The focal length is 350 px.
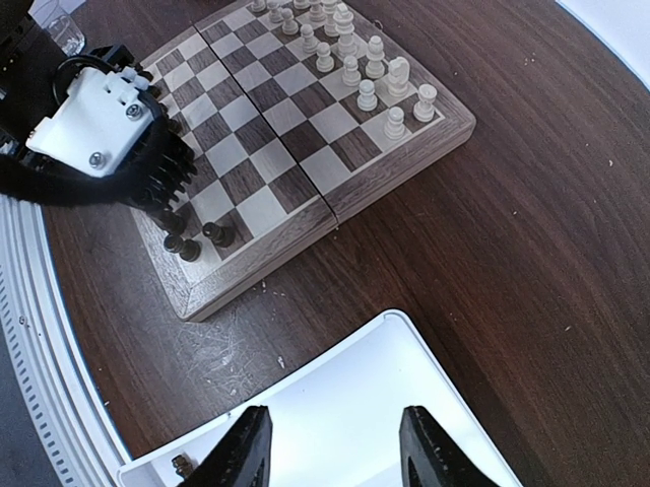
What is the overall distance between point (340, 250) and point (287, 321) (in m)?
0.068

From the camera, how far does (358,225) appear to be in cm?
27.0

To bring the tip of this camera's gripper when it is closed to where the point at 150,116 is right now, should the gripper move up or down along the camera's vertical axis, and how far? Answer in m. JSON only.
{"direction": "up", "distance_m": 0.106}

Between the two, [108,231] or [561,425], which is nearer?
[561,425]

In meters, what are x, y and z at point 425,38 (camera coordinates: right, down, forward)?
(0.100, -0.214, 0.311)

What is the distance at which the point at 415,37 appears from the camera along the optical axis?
0.312 metres

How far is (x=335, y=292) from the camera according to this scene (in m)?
0.259

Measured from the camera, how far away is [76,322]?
0.906ft

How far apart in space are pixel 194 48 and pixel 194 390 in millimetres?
335

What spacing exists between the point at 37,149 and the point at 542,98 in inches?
15.84

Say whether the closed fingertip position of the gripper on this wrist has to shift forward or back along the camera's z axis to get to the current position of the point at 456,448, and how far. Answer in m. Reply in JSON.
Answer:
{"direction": "back", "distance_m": 0.025}

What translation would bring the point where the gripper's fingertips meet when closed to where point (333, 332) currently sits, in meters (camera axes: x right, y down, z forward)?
(0.001, 0.014, 0.160)

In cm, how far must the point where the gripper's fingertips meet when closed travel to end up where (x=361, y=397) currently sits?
15.6

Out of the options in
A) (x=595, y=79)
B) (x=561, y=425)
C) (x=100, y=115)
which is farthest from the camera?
(x=595, y=79)

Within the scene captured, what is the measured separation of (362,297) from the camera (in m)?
0.256

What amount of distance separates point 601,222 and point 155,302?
40.6cm

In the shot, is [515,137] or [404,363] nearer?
[404,363]

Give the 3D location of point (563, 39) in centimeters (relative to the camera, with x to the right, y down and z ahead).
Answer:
(28.0, -24.3, 29.9)

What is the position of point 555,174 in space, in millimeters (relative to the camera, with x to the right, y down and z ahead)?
(202, -60, 262)

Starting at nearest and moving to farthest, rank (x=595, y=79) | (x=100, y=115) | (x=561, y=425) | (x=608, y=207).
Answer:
(x=100, y=115), (x=561, y=425), (x=608, y=207), (x=595, y=79)

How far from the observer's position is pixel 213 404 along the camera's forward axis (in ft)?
0.809

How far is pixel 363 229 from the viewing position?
268 millimetres

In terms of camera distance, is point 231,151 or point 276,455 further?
point 231,151

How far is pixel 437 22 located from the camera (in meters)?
0.316

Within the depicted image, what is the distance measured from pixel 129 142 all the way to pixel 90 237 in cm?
24.5

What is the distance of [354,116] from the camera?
0.265m

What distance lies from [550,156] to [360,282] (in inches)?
8.29
